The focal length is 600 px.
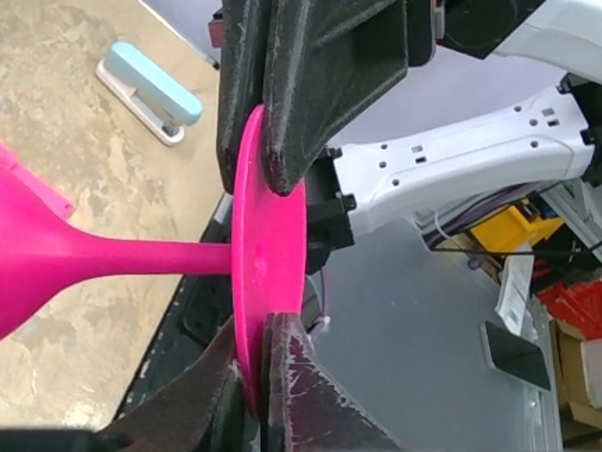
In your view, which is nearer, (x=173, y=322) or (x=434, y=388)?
(x=173, y=322)

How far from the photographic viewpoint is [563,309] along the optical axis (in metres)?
2.858

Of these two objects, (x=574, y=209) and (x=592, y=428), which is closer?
(x=574, y=209)

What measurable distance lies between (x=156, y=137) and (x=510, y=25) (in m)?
0.389

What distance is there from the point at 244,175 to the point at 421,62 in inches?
3.71

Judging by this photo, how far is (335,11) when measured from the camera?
15.9 centimetres

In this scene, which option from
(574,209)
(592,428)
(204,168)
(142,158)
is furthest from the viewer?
(592,428)

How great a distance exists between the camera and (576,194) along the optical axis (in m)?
1.305

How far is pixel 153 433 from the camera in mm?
77

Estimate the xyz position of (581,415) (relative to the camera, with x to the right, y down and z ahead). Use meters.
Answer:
(1.197, 0.806, 2.544)

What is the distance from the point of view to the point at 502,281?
0.918 metres

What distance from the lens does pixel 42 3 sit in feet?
1.884

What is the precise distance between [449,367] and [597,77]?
0.450 metres

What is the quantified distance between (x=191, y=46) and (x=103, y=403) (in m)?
0.447

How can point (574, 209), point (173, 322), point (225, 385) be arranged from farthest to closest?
1. point (574, 209)
2. point (173, 322)
3. point (225, 385)

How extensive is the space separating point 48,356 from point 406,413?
1.248 ft

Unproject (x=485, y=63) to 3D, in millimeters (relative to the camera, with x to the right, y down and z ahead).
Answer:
(213, -187, 690)

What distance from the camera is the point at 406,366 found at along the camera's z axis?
67.8 centimetres

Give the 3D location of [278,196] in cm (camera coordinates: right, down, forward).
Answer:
(-0.5, -0.7, 14.1)

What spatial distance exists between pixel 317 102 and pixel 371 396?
20.18 inches

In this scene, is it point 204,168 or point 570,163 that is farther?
point 204,168

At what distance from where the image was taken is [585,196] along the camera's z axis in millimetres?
1305

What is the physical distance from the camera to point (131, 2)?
66.6 cm
